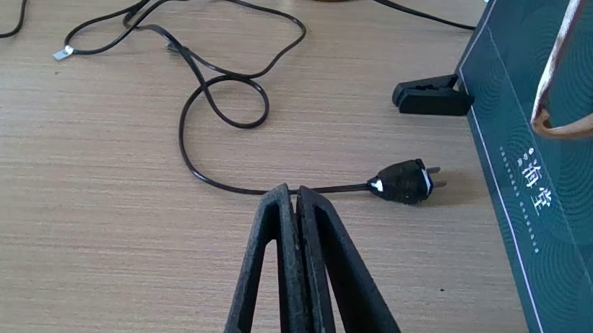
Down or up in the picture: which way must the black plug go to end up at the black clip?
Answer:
up
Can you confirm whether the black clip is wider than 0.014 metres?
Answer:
yes
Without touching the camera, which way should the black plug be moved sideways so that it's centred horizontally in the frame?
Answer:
left
